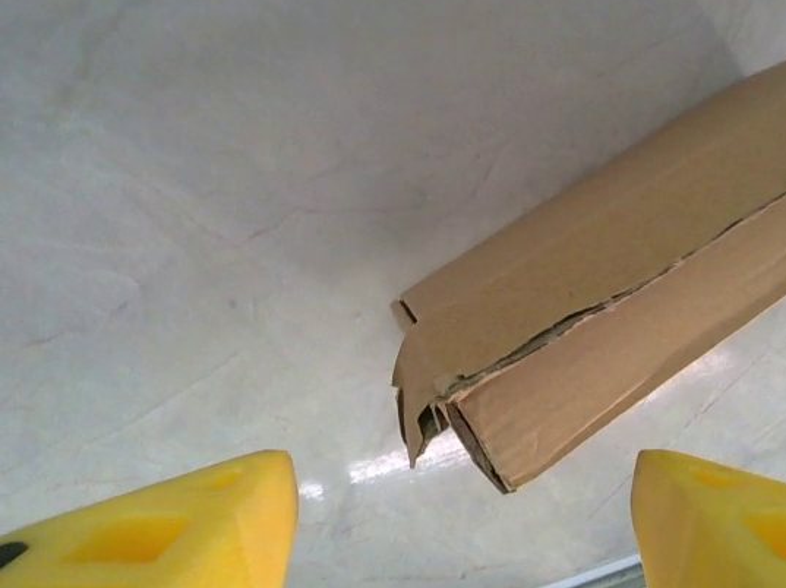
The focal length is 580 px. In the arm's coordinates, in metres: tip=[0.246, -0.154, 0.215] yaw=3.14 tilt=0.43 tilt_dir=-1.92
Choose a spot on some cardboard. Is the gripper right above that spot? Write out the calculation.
Cardboard: at (542, 334)
Where the gripper would land: (401, 318)
Offset right in the picture ≈ 0.018 m
Offset up in the picture ≈ 0.021 m, ignoring height (the point only appears below the landing spot because of the viewpoint)
Picture right, in the arm's axes = (cos(yaw), sin(yaw)) = (cos(3.14), sin(3.14)) = (-1.000, 0.002)
Picture up, in the arm's axes = (-sin(yaw), cos(yaw)) = (-0.002, -1.000)
Move = offset right · picture right + offset up · picture up = 0.018 · (-1.000, 0.002) + 0.021 · (-0.002, -1.000) = (-0.018, -0.021) m
New position = tip + move = (0.246, -0.154) + (-0.018, -0.021) = (0.228, -0.175) m
Length of the move = √((-0.018)² + (-0.021)²) = 0.028 m
Lined up (within 0.02 m)? 0.028 ≥ 0.02, so no
